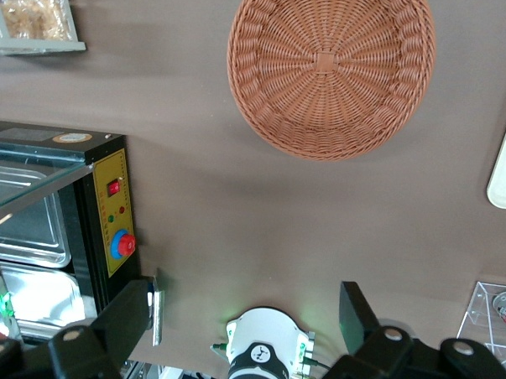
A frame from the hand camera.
Is the woven basket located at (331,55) inside 24 inches of the manipulator's finger tips? (yes/no)
=> Yes
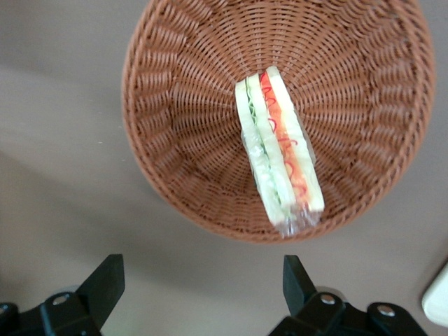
Is the woven basket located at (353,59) inside 16 inches of the manipulator's finger tips? (yes/no)
=> Yes
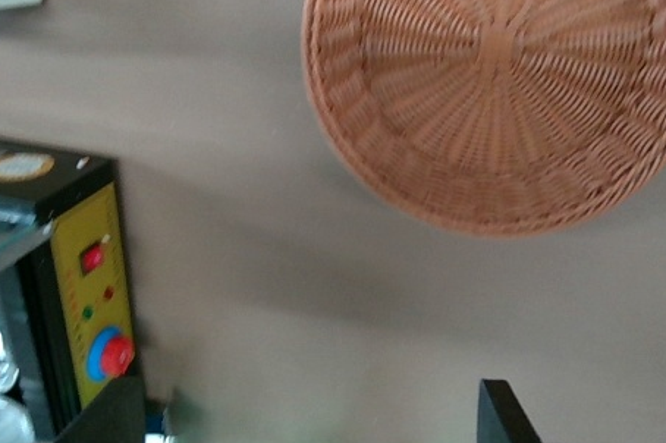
Is the woven basket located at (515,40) inside 6.3 inches of the manipulator's finger tips? (yes/no)
=> No
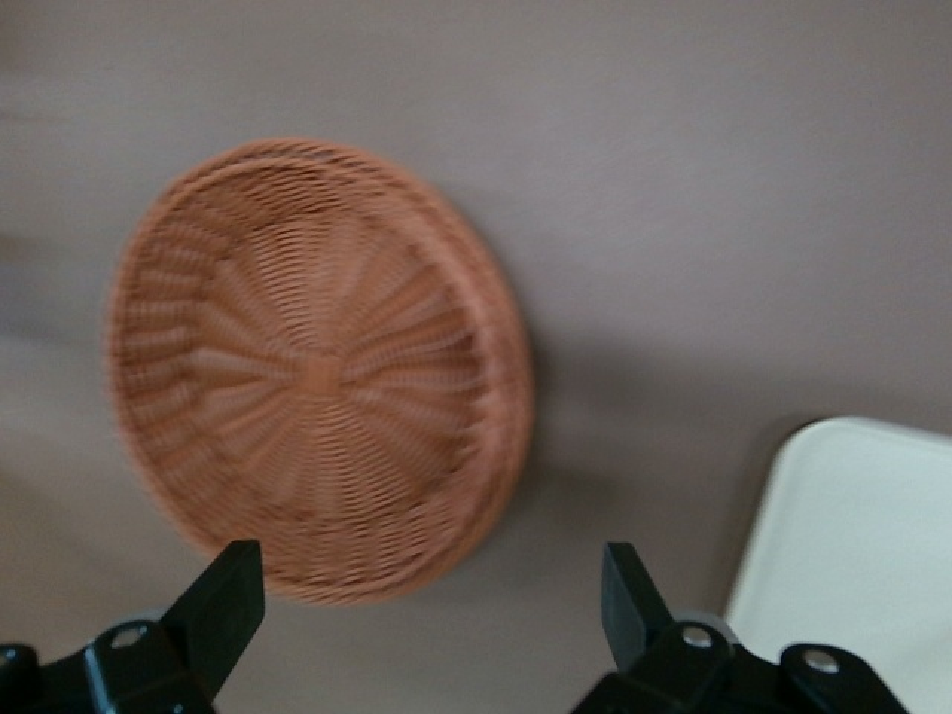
Is the woven basket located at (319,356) inside 7 inches of the manipulator's finger tips? (yes/no)
=> No
